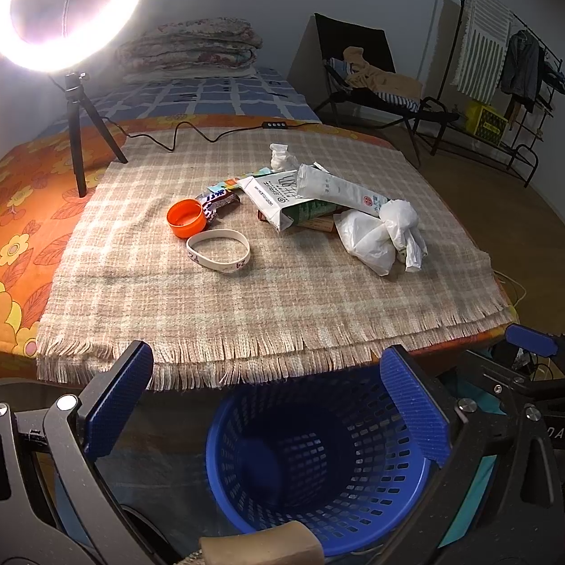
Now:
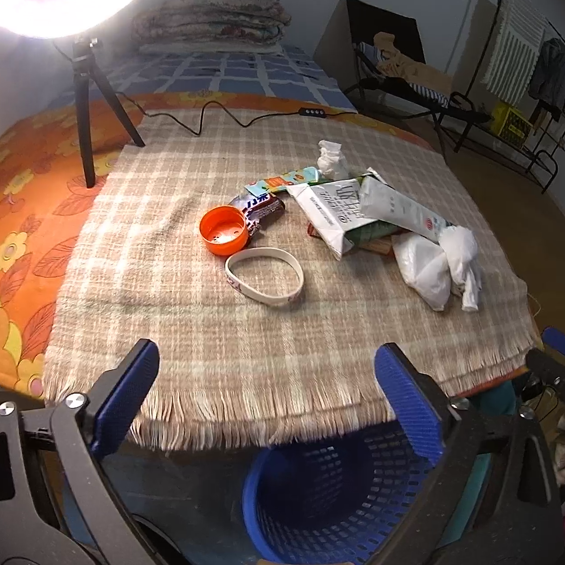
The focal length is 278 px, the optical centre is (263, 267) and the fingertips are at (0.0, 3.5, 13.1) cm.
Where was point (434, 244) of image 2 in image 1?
[374, 217]
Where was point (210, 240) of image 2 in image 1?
[174, 225]
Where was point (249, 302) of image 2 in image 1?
[205, 270]
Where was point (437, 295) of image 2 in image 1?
[378, 259]
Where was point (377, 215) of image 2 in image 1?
[313, 195]
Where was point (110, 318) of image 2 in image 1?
[95, 289]
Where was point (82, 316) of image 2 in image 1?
[72, 289]
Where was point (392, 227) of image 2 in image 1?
[330, 206]
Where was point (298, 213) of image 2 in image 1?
[251, 204]
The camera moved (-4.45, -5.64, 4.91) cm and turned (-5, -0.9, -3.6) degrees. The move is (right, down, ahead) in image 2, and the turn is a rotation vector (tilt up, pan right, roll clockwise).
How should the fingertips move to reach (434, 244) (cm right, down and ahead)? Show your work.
Same point in image 1: (374, 217)
Lens distortion: too large to triangulate
Depth by eye ≈ 27.1 cm
Right of the camera ≈ 19.3 cm
Down from the camera ≈ -2.6 cm
Offset = (right, down, depth) - fingertips = (19.3, -2.6, 27.1) - (0.0, 3.5, 13.1) = (19.3, -6.1, 14.0) cm
Is that point where the fingertips would close? no
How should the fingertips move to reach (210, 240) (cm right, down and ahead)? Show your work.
Same point in image 1: (174, 225)
Lens distortion: small
Without the rotation = (174, 225) rotated by (5, 0.9, 3.6) degrees = (181, 195)
Shift in y = 195 - 240 = -45 px
Pixels from centre = 195 - 267 = -72 px
Depth = (focal length × move down - pixels from centre × move ahead) / shift = (278 × (-5.64) - (-72) × 4.91) / (-45) = (-1567.92 - (-353.52)) / (-45) = -1214.4 / (-45) = 27.0 cm
Right of the camera = (x - centre x) × depth / focal length = (210 - 263) × 27.0 / 278 = -5.1 cm
Down from the camera = (y - centre y) × depth / focal length = (240 - 267) × 27.0 / 278 = -2.6 cm
Offset = (right, down, depth) - fingertips = (-5.1, -2.6, 27.0) - (0.0, 3.5, 13.1) = (-5.1, -6.1, 13.9) cm
Is that point where the fingertips would close? no
